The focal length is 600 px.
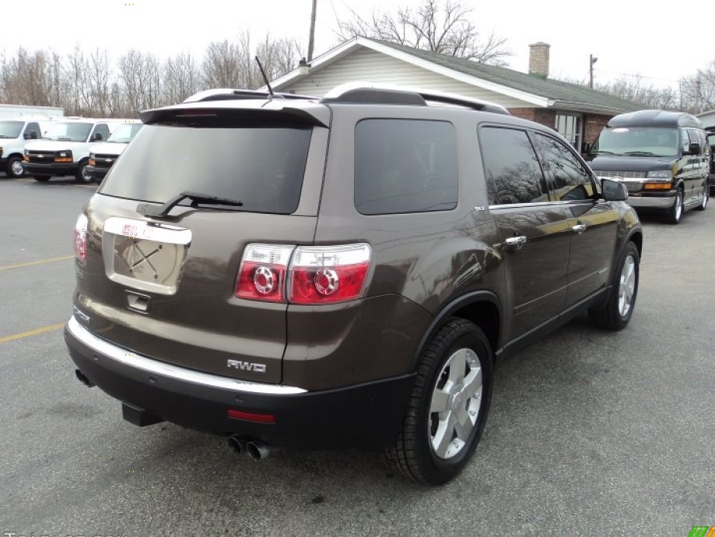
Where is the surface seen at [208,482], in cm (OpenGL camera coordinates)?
(-74, -106, -298)

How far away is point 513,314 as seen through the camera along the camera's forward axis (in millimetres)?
3401

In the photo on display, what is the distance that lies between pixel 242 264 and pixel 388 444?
3.39 feet

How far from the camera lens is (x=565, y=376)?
4.31 meters

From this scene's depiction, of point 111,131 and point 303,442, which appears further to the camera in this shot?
point 111,131

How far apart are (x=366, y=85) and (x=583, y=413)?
2423 millimetres

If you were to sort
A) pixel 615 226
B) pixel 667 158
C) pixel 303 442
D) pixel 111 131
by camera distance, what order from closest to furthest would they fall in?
pixel 303 442, pixel 615 226, pixel 667 158, pixel 111 131

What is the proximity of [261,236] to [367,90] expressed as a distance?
38.5 inches

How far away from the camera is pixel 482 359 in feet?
10.2

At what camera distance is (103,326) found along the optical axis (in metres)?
2.79

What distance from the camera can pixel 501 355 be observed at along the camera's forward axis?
3.36 m

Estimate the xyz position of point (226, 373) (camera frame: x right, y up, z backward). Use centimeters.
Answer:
(-52, -42, -238)

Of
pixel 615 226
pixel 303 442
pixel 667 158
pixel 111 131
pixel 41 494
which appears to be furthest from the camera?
pixel 111 131

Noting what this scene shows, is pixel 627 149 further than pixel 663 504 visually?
Yes

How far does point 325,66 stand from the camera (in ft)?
62.2

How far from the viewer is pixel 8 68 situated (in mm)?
49830

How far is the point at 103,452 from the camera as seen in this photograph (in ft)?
10.6

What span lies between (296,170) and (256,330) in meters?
0.67

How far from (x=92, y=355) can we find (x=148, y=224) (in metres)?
0.70

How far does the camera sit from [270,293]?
2302mm

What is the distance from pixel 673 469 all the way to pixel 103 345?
2.92 m

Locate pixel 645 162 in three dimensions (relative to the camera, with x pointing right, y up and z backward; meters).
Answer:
(5.97, 2.20, -12.23)
